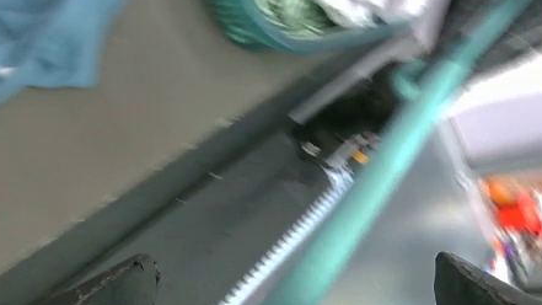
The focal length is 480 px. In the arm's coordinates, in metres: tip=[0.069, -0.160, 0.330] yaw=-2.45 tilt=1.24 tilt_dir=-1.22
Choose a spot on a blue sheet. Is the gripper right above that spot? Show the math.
Blue sheet: pixel (1, 11)
Spot straight below the gripper: (16, 294)
Offset right in the picture ≈ -0.044 m
Offset up in the picture ≈ 0.222 m
Picture right, in the arm's axes = (cos(yaw), sin(yaw)) = (cos(-2.45), sin(-2.45)) = (-0.770, -0.638)
Picture up, in the arm's axes = (-sin(yaw), cos(yaw)) = (0.638, -0.770)
Move = offset right × picture right + offset up × picture up = -0.044 × (-0.770, -0.638) + 0.222 × (0.638, -0.770) = (0.176, -0.143) m
Target = tip + move = (0.069, -0.160) + (0.176, -0.143) = (0.245, -0.303) m
Distance to move = √(0.176² + (-0.143)²) = 0.227 m
Lined up (within 0.02 m)? 0.227 ≥ 0.02, so no
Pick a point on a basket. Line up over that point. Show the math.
Basket: pixel (252, 26)
Spot straight below the gripper: (16, 294)
Offset right in the picture ≈ 0.175 m
Offset up in the picture ≈ 0.282 m
Picture right, in the arm's axes = (cos(yaw), sin(yaw)) = (cos(-2.45), sin(-2.45)) = (-0.770, -0.638)
Picture up, in the arm's axes = (-sin(yaw), cos(yaw)) = (0.638, -0.770)
Move = offset right × picture right + offset up × picture up = 0.175 × (-0.770, -0.638) + 0.282 × (0.638, -0.770) = (0.045, -0.329) m
Target = tip + move = (0.069, -0.160) + (0.045, -0.329) = (0.114, -0.489) m
Distance to move = √(0.045² + (-0.329)²) = 0.332 m
Already lined up (within 0.02 m)? 0.332 ≥ 0.02, so no
